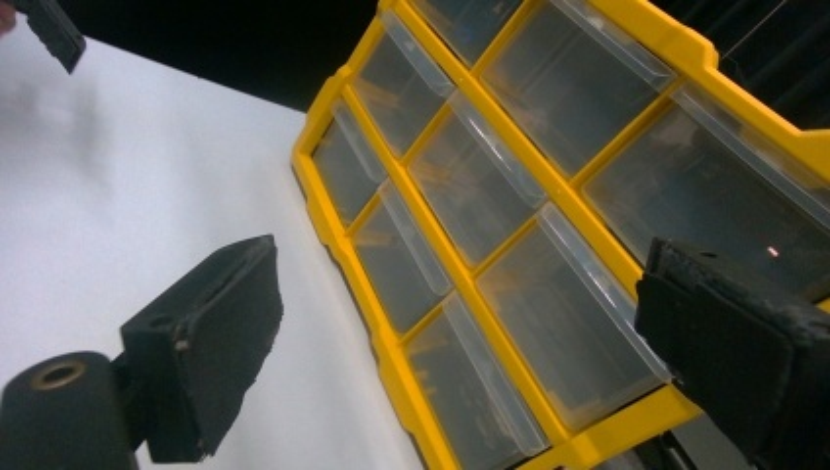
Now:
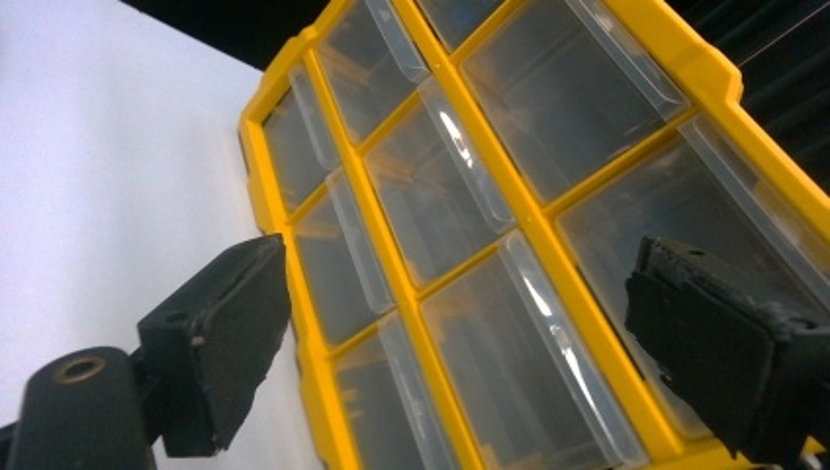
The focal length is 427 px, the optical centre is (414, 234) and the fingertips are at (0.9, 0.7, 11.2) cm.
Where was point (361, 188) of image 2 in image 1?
[409, 193]
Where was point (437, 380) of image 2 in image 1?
[501, 343]
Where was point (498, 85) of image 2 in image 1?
[514, 88]
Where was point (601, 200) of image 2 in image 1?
[618, 169]
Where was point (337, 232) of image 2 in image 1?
[390, 237]
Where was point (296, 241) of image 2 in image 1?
[356, 250]
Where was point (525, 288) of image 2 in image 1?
[566, 250]
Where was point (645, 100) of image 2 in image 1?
[640, 79]
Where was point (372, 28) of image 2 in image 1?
[399, 58]
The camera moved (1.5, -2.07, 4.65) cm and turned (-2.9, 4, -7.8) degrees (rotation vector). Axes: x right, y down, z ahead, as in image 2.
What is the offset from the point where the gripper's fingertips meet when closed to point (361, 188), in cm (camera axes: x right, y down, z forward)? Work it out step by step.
Same point in image 1: (409, 193)
Lens distortion: small
With the camera's turn undone = (409, 193) rotated by (2.9, -4, 7.8) degrees = (386, 169)
Disparity in x = 386 - 361 = 25 px
Pixels from centre = 386 - 414 = -28 px
Depth = (focal length * move right - pixels from centre * move ahead) / disparity = (427 * 1.5 - (-28) * 4.65) / 25 = (640.5 - (-130.2)) / 25 = 770.7 / 25 = 30.8 cm
Right of the camera = (x - centre x) * depth / focal length = (361 - 414) * 30.8 / 427 = -3.8 cm
Down from the camera = (y - centre y) * depth / focal length = (188 - 234) * 30.8 / 427 = -3.3 cm
From the fingertips = (right, down, depth) - fingertips = (-3.8, -3.3, 30.8) - (0.9, 0.7, 11.2) = (-4.7, -4.0, 19.6) cm
Between the fingers? no
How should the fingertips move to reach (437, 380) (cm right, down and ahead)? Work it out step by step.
Same point in image 1: (501, 343)
Lens distortion: small
With the camera's turn undone = (501, 343) rotated by (2.9, -4, 7.8) degrees = (456, 328)
Disparity in y = 328 - 380 = -52 px
Pixels from centre = 328 - 234 = 94 px
Depth = (focal length * move down - pixels from centre * move ahead) / disparity = (427 * (-2.07) - 94 * 4.65) / (-52) = (-883.89 - 437.1) / (-52) = -1320.99 / (-52) = 25.4 cm
Right of the camera = (x - centre x) * depth / focal length = (437 - 414) * 25.4 / 427 = 1.4 cm
Down from the camera = (y - centre y) * depth / focal length = (380 - 234) * 25.4 / 427 = 8.7 cm
From the fingertips = (right, down, depth) - fingertips = (1.4, 8.7, 25.4) - (0.9, 0.7, 11.2) = (0.5, 8.0, 14.2) cm
Between the fingers? no
